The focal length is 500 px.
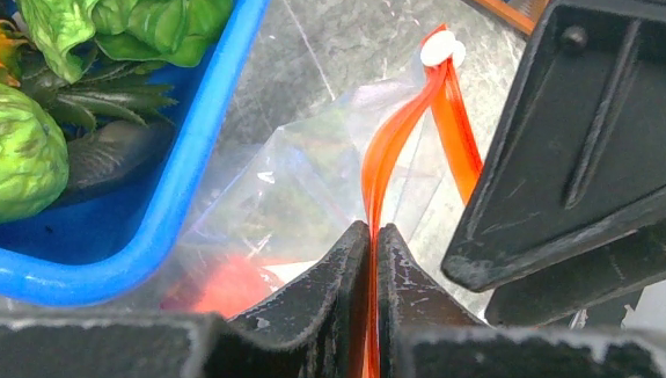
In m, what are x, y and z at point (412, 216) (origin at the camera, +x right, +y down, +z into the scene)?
(0.076, 0.025, 0.463)

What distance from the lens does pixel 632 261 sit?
0.167 m

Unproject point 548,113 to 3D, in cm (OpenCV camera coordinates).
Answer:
(5.8, -2.0, 12.7)

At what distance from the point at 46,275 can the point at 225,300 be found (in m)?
0.159

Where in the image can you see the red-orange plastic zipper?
(407, 120)

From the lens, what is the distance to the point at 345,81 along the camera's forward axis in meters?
0.506

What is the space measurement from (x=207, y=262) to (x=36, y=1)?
196 mm

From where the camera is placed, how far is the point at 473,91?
1.868 feet

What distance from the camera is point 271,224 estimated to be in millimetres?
415

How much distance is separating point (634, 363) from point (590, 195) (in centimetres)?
9.7

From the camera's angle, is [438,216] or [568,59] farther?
[438,216]

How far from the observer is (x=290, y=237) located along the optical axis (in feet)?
1.363

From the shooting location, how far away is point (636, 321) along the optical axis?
0.505 m

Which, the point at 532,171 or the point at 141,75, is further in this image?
the point at 141,75

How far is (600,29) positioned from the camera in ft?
0.391

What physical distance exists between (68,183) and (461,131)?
0.255 meters

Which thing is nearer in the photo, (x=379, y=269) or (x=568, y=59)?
(x=379, y=269)

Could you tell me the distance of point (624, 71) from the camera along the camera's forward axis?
4.56 inches
